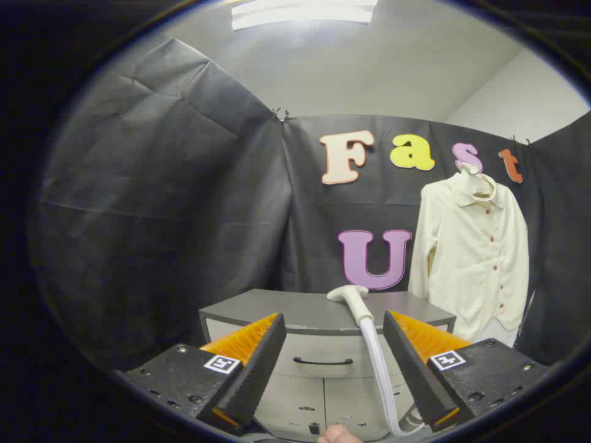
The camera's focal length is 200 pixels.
(1) At what distance from the camera does the surface at (357, 352) appear (cm)? Number only.
Solution: 27.4
(2) Check the photo: how much farther is the grey counter at (284, 307) than the dark handle at (324, 363) (cm)? Number only.
Solution: 15.4
(3) Range to the cream buttoned shirt at (474, 259) (cm)? Number only.
Solution: 37.1
(4) Which is further off, the surface at (289, 83) or the black cloth wall at (173, 209)?
Solution: surface at (289, 83)
(5) How far back from the lens is the surface at (498, 258) (cm)? Number only.
Solution: 34.6
(6) What distance separates the surface at (448, 313) from the camera (cm)? Number only.
Solution: 27.0
(7) Depth reading at the surface at (207, 296) (cm)? Number only.
Solution: 53.6
